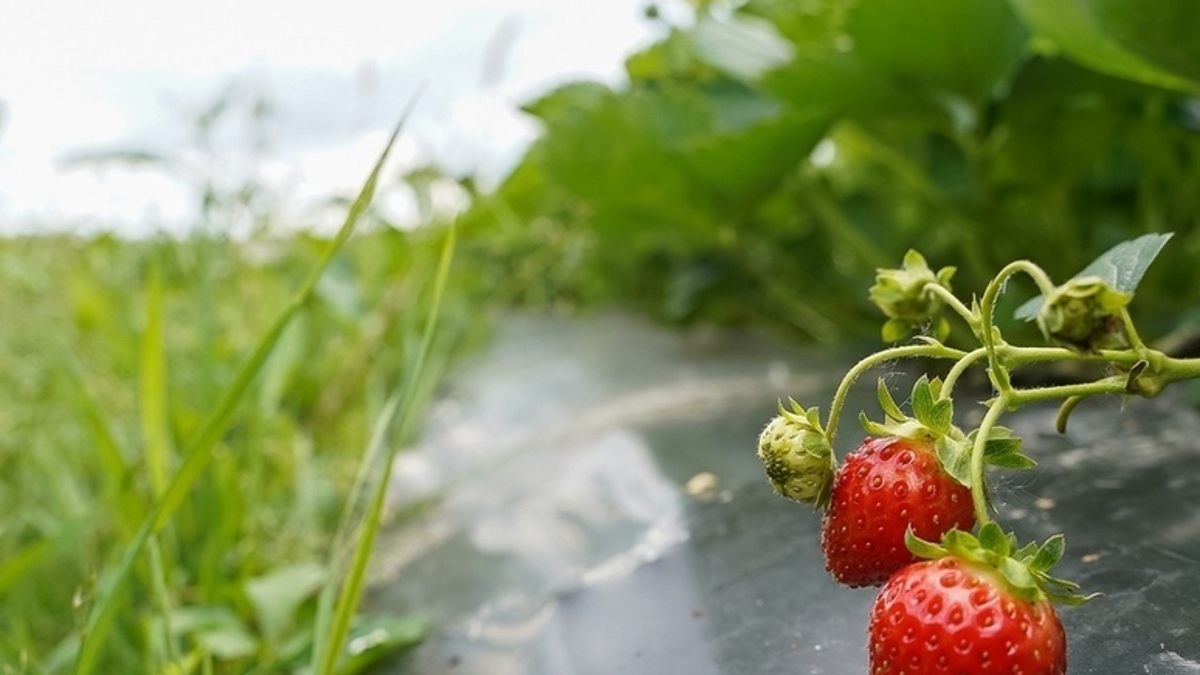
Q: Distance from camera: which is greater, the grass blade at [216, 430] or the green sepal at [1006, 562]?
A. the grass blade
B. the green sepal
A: A. the grass blade
